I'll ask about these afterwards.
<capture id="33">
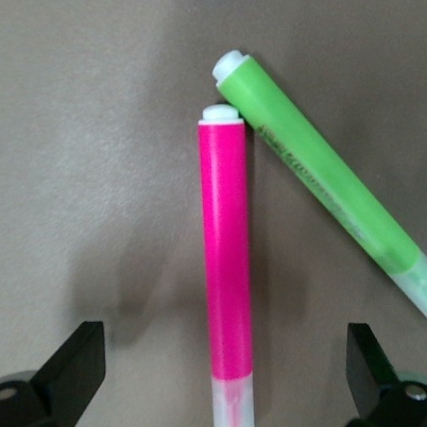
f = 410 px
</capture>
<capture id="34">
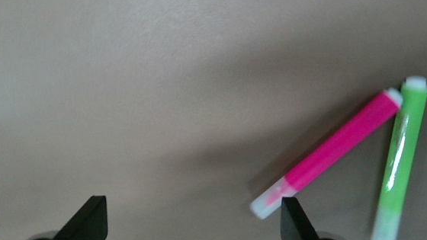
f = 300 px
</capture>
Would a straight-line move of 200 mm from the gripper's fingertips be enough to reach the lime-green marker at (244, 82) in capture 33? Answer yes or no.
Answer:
yes
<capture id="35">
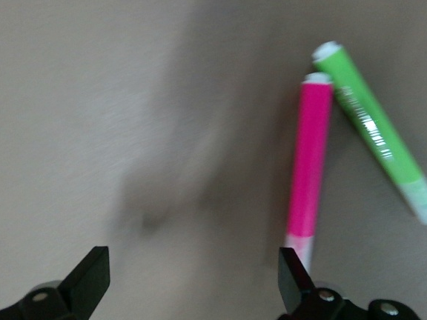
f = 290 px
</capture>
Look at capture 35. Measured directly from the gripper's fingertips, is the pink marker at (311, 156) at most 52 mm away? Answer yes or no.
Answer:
no
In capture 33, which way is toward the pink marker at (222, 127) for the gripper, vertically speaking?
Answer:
up
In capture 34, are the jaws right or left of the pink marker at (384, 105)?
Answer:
left
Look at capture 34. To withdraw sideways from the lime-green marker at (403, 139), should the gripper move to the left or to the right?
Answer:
left
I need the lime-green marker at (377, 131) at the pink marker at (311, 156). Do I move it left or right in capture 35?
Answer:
left
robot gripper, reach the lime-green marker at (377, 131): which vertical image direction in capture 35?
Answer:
up
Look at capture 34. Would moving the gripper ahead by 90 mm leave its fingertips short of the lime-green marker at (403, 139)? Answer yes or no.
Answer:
no
